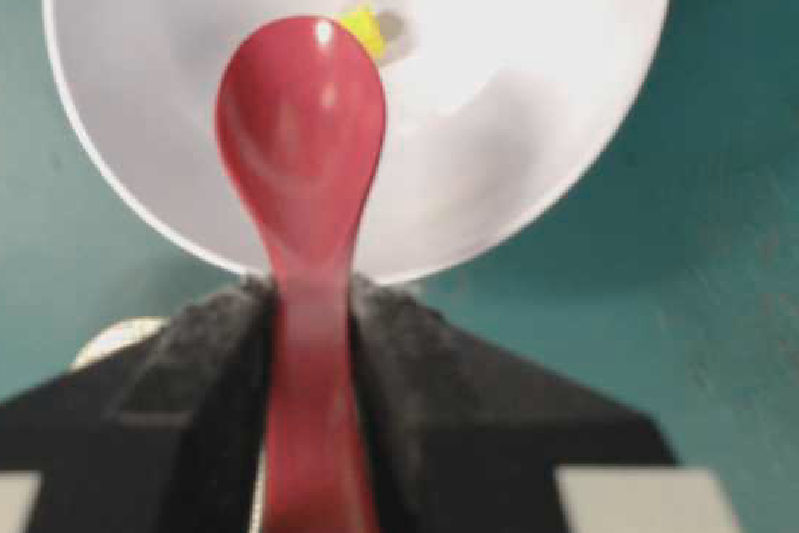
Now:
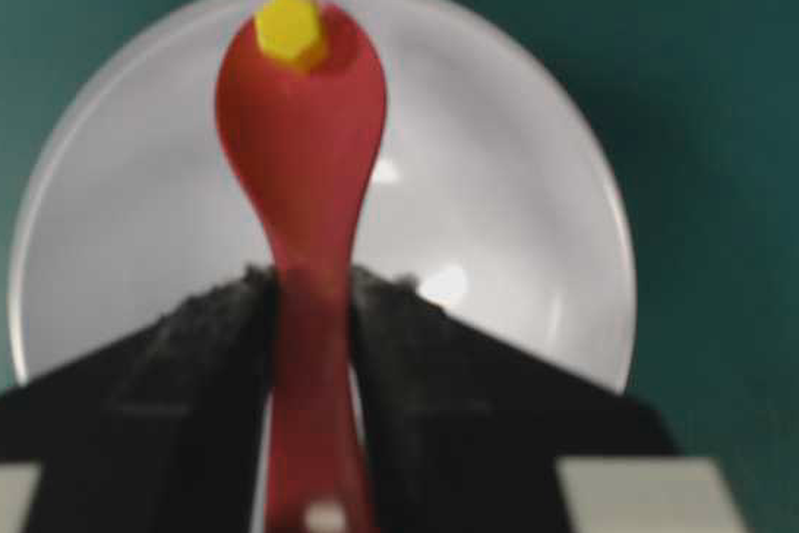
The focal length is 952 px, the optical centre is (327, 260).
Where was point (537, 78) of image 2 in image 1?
out of view
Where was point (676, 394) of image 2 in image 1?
[721, 73]
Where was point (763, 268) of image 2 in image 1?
out of view
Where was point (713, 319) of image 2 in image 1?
out of view
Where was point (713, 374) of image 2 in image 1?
[763, 52]
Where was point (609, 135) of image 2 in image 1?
out of view
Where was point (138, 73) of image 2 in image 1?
out of view
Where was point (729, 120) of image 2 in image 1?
out of view
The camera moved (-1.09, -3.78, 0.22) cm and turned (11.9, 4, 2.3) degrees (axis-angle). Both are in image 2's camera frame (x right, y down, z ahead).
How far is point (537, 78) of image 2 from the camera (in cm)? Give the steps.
In image 1: out of view, so can't triangulate
Depth: about 22.4 cm
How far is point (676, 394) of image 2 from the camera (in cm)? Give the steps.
In image 1: (721, 73)
Lens distortion: small
Corrected for the turn = (721, 73) rotated by (-11.9, -4, -2.3) degrees = (635, 262)
Parallax in y = 262 - 394 = -132 px
Pixels from centre = 262 - 260 = 2 px
Depth = (focal length * move down - pixels from centre * move ahead) / parallax = (952 * (-3.78) - 2 * 0.22) / (-132) = (-3598.56 - 0.44) / (-132) = -3599 / (-132) = 27.3 cm
